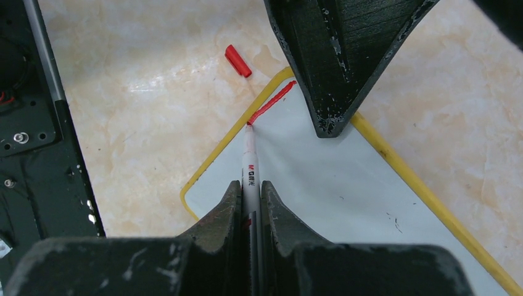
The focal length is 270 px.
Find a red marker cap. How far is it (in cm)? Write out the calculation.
Location: (233, 57)
Opposite edges: (227, 48), (247, 76)
Apparent size = sqrt((247 - 227)^2 + (76 - 48)^2) = 34 px
True size ≈ 4.1 cm
Depth = focal length * true size / apparent size = 270 * 4.1 / 34 = 32.6 cm
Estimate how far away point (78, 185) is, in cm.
31.1
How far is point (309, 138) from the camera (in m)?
0.169
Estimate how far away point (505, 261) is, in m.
0.326
